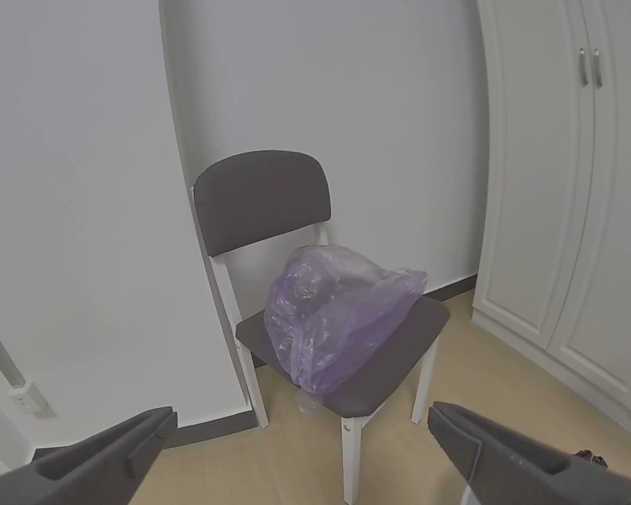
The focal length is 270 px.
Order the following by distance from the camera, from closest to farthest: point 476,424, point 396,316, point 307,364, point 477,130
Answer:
point 476,424 < point 307,364 < point 396,316 < point 477,130

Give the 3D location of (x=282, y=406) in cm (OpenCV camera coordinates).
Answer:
(-10.9, 53.5, 86.1)

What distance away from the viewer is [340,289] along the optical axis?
55.7cm

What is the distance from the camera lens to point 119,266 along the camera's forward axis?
51.8cm

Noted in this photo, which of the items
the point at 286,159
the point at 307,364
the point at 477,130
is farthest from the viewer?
the point at 477,130

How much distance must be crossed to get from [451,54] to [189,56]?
3.401 ft

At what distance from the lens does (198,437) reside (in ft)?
2.321

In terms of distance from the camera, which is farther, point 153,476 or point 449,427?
point 153,476

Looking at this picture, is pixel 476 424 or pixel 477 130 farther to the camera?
pixel 477 130

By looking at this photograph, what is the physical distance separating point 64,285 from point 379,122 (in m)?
1.089

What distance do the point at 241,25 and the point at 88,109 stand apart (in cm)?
53.9

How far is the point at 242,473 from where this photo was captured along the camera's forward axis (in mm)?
623

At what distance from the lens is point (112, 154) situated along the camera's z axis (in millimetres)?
455

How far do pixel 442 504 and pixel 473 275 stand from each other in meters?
1.206

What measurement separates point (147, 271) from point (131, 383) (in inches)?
13.23

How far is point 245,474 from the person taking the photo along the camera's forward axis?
62.3 centimetres

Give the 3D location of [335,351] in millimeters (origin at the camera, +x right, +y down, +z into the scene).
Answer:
(34, 161, 433)

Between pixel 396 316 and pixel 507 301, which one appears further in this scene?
pixel 507 301

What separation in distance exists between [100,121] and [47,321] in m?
0.488

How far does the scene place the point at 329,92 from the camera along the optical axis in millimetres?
857

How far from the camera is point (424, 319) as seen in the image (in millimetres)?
571

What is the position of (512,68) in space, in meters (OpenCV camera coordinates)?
(0.686, -0.645, 0.738)

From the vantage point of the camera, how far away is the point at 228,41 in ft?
2.257
